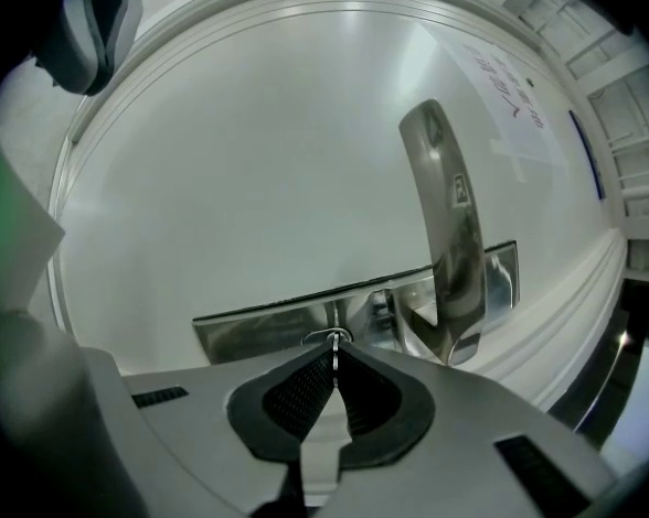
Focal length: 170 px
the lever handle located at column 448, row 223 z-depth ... 5.8 cm.
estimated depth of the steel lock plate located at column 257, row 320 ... 12.3 cm.
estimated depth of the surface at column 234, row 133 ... 13.1 cm.
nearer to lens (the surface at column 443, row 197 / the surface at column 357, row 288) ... The surface at column 443, row 197.
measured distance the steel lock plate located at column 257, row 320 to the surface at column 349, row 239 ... 9.6 cm.
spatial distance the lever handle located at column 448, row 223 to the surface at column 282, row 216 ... 11.3 cm.
